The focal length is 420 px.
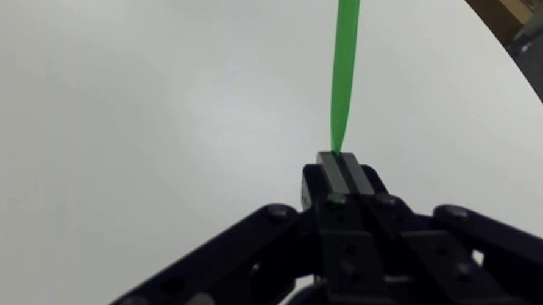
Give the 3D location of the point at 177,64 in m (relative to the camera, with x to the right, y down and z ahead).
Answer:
(-0.090, -0.084, 0.392)

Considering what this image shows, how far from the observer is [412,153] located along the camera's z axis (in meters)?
0.487

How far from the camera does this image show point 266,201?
375mm

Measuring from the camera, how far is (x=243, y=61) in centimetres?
43.1

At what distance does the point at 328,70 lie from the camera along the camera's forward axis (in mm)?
483

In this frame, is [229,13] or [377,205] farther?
[229,13]

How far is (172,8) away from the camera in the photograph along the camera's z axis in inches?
16.41

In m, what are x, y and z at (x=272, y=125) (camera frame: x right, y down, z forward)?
(0.001, -0.028, 0.413)

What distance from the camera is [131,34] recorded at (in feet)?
1.254

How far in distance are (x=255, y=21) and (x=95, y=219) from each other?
276 mm

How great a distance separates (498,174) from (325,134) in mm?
256

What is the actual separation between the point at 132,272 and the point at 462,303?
0.265 m

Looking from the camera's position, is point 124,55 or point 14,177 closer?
point 14,177

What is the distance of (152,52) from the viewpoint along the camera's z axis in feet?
1.262

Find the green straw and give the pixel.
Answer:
(350,20)

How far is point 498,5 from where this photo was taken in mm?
1687

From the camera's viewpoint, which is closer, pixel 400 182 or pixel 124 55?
pixel 124 55

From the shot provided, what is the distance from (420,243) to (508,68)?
68.0 centimetres
